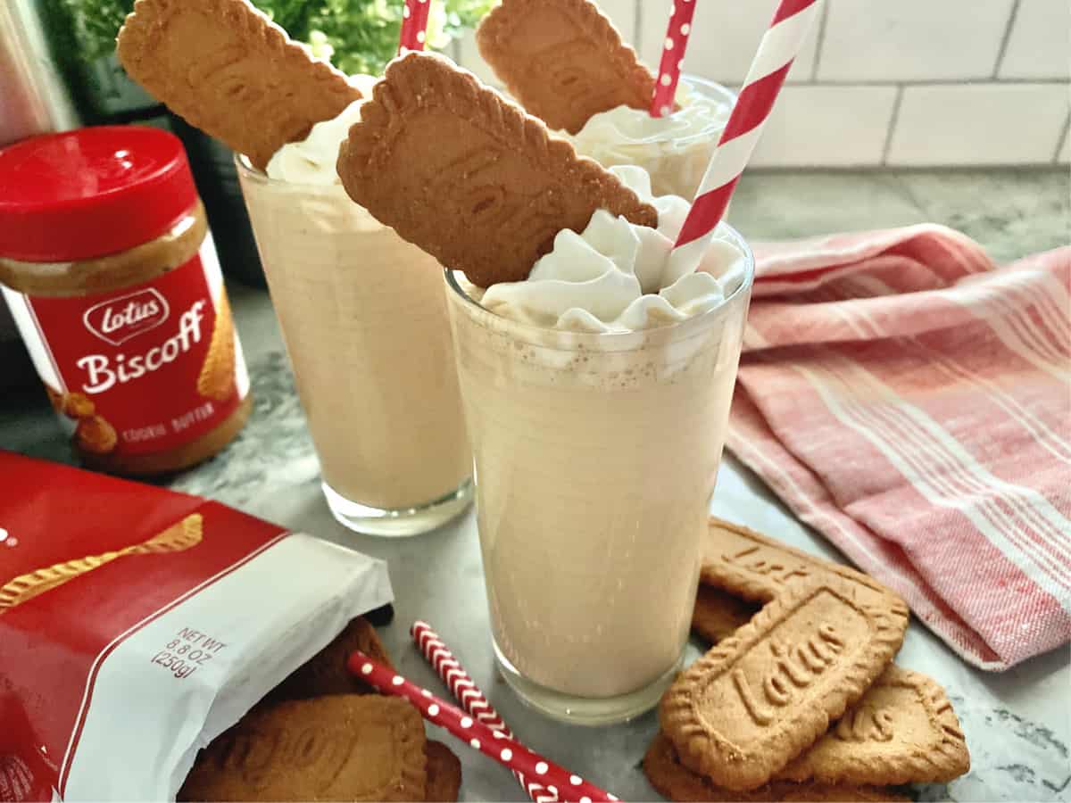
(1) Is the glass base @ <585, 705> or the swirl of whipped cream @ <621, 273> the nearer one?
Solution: swirl of whipped cream
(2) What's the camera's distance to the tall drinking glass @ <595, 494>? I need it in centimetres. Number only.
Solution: 33.6
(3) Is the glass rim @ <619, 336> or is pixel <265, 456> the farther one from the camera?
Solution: pixel <265, 456>
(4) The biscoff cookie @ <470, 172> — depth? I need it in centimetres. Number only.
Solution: 31.6
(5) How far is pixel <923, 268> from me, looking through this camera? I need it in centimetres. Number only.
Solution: 54.1
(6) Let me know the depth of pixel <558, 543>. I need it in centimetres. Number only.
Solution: 35.2
